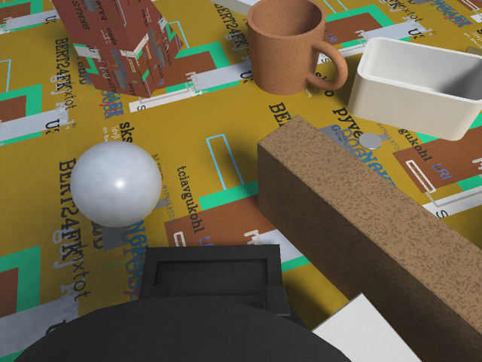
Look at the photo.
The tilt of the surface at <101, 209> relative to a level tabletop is 66 deg.
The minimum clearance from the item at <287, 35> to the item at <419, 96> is 7mm.
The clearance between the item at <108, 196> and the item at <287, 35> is 145mm.
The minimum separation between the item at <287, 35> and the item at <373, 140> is 48mm.
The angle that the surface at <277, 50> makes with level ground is 88 deg.
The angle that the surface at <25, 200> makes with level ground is 0 deg.
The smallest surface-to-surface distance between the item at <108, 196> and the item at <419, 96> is 192mm.
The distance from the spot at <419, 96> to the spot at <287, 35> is 156mm.
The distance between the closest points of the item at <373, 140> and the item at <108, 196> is 181mm.
